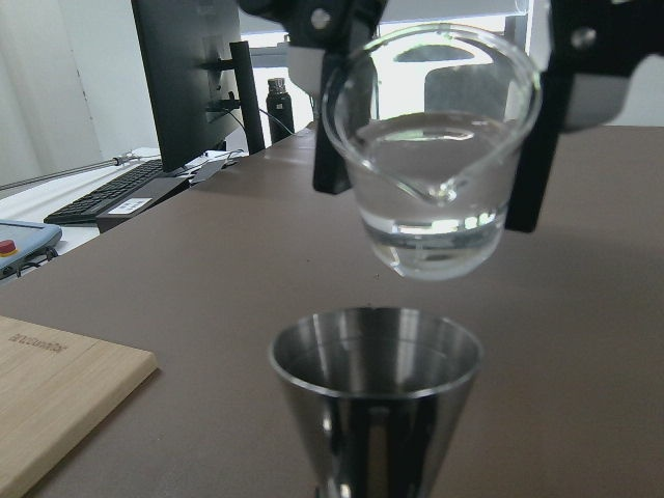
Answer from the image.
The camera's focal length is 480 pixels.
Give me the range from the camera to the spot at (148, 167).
The spot at (148, 167) sits 132.3 cm from the camera.

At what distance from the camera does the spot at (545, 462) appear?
The distance from the camera to the spot at (545, 462) is 31.8 cm.

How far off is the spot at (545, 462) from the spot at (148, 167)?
Taking depth into account, the spot at (148, 167) and the spot at (545, 462) are 125.0 cm apart.

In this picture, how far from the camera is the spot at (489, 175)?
From the lens, the spot at (489, 175) is about 11.4 cm away.

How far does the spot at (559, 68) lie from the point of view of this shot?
In camera coordinates, the spot at (559, 68) has a depth of 10.5 cm.

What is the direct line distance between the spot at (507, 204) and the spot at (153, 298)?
Straight-line distance, the spot at (507, 204) to the spot at (153, 298): 49.3 cm.

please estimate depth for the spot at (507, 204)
From the viewpoint of this photo, the spot at (507, 204) is 12.2 cm away.

